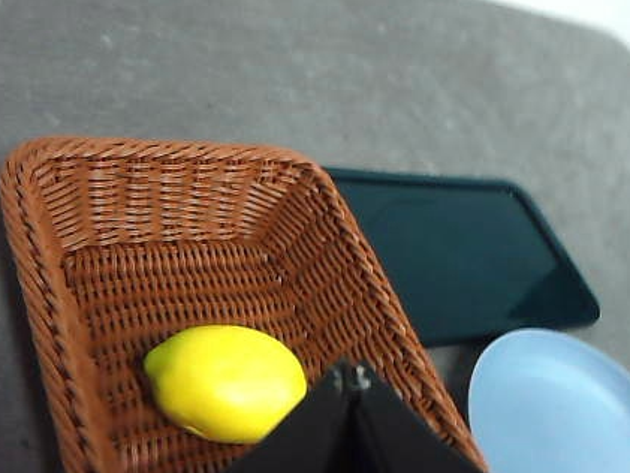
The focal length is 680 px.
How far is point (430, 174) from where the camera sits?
0.62 m

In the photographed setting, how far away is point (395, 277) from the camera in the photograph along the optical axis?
0.50m

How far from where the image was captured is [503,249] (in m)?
0.58

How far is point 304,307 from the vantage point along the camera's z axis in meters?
0.43

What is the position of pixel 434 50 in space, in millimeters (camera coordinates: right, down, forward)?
(139, -216, 785)

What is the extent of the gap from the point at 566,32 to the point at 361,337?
0.82 meters

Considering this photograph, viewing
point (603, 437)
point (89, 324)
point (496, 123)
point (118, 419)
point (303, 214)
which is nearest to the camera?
point (118, 419)

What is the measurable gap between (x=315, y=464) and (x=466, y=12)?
901 mm

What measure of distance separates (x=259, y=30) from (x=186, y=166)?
285 millimetres

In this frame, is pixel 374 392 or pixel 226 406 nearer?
pixel 374 392

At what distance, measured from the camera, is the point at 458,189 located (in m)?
0.61

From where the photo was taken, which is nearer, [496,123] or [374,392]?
[374,392]

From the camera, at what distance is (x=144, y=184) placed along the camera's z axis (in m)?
0.40

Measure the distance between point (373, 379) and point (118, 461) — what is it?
0.24 metres

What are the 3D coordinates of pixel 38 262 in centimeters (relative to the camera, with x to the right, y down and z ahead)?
(-12.4, 1.2, 31.5)

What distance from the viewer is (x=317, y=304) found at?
0.42m

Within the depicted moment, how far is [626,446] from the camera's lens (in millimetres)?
496

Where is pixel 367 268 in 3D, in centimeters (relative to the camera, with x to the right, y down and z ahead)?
(3.1, 1.9, 40.6)

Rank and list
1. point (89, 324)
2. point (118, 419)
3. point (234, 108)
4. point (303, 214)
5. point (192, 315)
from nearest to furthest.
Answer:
1. point (118, 419)
2. point (89, 324)
3. point (192, 315)
4. point (303, 214)
5. point (234, 108)

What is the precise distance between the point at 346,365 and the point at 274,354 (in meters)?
0.21

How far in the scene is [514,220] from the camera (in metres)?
0.62

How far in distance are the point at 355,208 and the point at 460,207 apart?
116 millimetres

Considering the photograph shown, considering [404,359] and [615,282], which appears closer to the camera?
[404,359]
